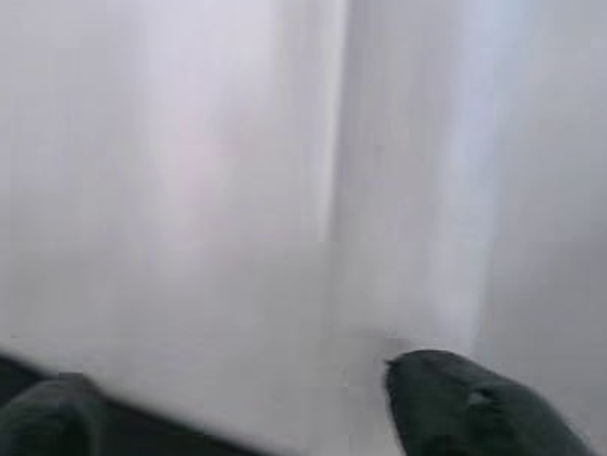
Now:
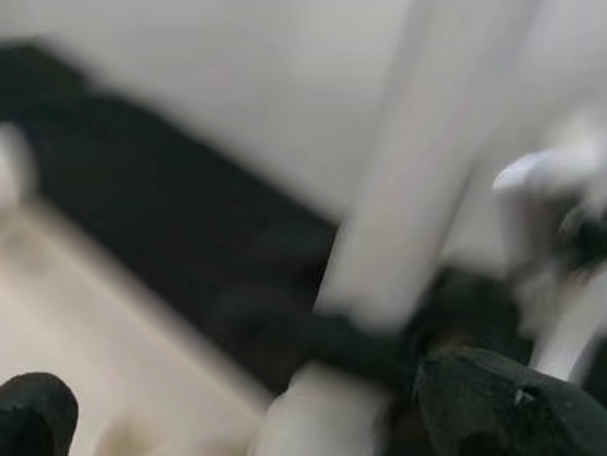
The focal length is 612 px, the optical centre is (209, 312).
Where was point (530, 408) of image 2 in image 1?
on the gripper
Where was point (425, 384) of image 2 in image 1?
on the gripper
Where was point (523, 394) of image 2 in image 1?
on the gripper
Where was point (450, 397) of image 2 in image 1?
on the gripper
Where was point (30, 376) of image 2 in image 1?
on the gripper
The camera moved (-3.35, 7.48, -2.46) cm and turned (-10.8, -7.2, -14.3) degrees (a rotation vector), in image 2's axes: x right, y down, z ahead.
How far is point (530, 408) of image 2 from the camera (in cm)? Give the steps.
Match in image 1: it moves with the camera, so can't triangulate
Estimated depth ≈ 7.1 cm
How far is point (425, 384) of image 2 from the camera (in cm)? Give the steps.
Match in image 1: it moves with the camera, so can't triangulate
Estimated depth ≈ 9.7 cm
